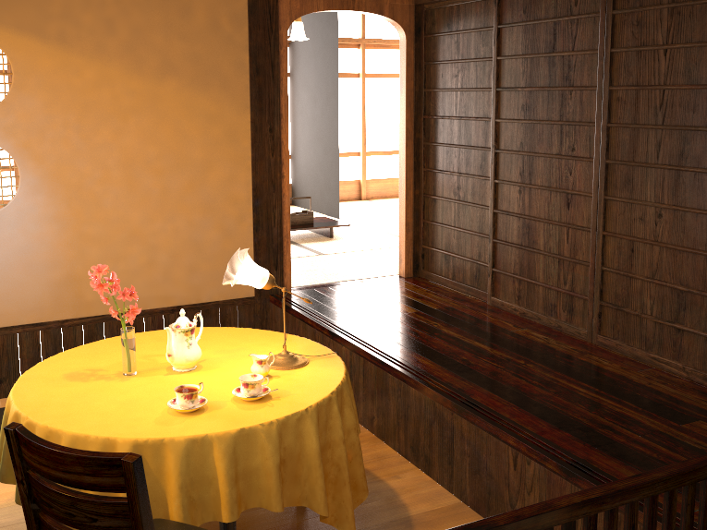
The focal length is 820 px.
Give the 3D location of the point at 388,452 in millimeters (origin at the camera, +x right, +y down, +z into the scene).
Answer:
(179, 955, 4226)

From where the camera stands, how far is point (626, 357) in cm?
430

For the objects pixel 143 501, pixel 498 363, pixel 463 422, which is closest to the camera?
pixel 143 501

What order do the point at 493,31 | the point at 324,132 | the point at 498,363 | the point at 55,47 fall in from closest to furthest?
the point at 498,363 < the point at 55,47 < the point at 493,31 < the point at 324,132

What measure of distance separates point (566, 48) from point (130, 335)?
2822mm

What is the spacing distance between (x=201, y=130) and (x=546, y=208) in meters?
2.23

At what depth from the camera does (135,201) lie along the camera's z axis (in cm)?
515

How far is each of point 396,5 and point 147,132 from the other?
199 cm

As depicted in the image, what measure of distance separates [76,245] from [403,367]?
2.23 m

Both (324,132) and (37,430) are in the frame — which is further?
(324,132)

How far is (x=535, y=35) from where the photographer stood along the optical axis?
471cm

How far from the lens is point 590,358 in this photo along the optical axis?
429cm

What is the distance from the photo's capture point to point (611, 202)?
4.32m

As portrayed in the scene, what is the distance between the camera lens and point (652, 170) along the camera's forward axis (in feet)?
13.3

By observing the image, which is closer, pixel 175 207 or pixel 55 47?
pixel 55 47

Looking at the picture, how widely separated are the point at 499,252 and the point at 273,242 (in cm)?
153

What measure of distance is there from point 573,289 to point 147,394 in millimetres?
2574

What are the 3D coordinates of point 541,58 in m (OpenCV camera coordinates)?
(1.09, -1.20, 4.69)

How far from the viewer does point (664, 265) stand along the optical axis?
4.05 meters

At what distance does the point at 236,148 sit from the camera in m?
5.38

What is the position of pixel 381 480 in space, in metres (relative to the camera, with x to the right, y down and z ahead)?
(0.13, 1.02, 3.93)

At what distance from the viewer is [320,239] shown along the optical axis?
7799 mm

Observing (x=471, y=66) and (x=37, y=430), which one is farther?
(x=471, y=66)
